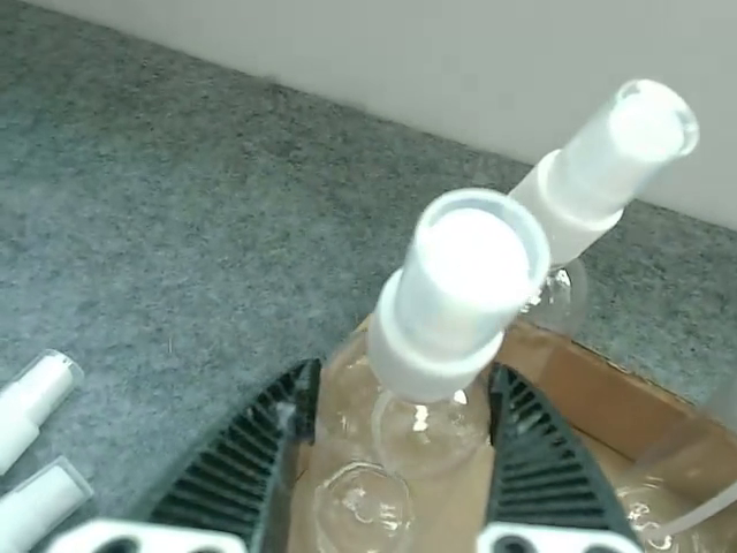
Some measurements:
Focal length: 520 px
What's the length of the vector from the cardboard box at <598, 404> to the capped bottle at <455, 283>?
approx. 153 mm
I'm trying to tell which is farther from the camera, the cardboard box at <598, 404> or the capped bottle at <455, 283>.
the cardboard box
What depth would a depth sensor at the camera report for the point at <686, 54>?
approx. 263 mm
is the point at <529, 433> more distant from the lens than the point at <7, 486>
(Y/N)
N
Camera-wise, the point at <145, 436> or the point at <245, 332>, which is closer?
the point at <145, 436>
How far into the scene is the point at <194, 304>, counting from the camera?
approx. 232 mm
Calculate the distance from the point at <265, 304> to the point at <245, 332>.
approx. 17 mm
